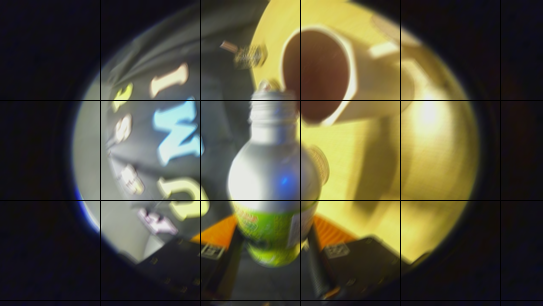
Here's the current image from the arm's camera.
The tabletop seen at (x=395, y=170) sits 6 inches from the camera.
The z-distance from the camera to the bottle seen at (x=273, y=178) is 3 inches.
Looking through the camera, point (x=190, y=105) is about 24 inches away.
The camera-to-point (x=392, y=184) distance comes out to 6 inches.
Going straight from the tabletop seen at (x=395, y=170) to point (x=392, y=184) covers 1 inch.
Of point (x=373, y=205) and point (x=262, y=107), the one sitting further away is point (x=373, y=205).
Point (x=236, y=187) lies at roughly 3 inches from the camera.
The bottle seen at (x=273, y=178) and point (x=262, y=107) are 2 inches apart.
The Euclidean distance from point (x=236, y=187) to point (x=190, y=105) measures 31 inches.
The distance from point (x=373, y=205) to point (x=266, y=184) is 9 inches.
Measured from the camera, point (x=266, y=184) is 3 inches away.
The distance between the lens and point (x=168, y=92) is 22 inches.
